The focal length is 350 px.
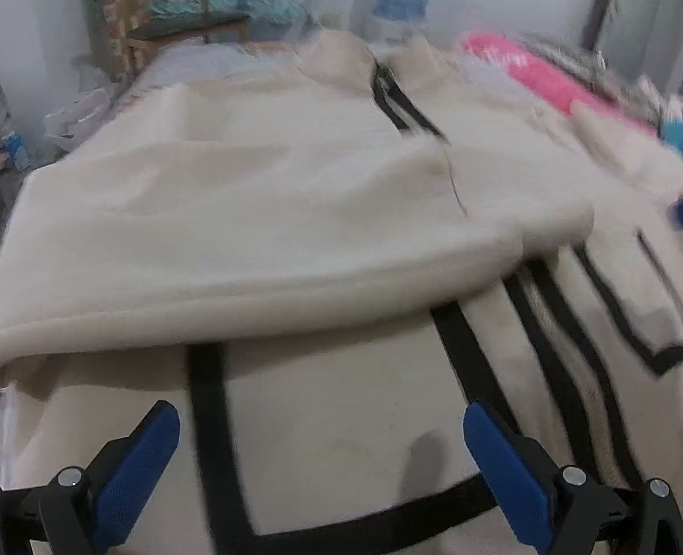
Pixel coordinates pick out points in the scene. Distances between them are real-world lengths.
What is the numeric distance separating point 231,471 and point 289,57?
1.591 feet

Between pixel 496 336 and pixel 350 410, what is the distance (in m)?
0.08

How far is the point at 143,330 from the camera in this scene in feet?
0.35

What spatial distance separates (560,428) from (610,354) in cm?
6.5

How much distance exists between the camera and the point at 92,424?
9.7 cm

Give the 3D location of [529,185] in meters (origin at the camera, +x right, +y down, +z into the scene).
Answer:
(0.139, -0.070, 0.230)

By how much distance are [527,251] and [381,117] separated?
0.17 metres

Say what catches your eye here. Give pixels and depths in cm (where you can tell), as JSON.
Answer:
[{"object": "cream jacket", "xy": [319, 263]}, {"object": "black-outlined pocket", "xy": [227, 487], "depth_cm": 9.6}]

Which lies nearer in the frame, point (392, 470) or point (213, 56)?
point (392, 470)

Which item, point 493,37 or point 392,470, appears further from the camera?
point 493,37

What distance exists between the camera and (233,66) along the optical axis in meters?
0.37

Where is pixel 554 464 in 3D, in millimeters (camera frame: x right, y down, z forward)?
(55, 46, 68)

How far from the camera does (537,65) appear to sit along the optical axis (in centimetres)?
51.7

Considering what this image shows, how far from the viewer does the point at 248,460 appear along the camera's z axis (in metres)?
0.10

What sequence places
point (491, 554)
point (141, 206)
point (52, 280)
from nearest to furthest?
1. point (491, 554)
2. point (52, 280)
3. point (141, 206)

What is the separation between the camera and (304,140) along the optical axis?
222mm

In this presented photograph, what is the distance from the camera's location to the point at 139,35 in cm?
87.7

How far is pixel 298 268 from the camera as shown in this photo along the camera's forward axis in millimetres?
143
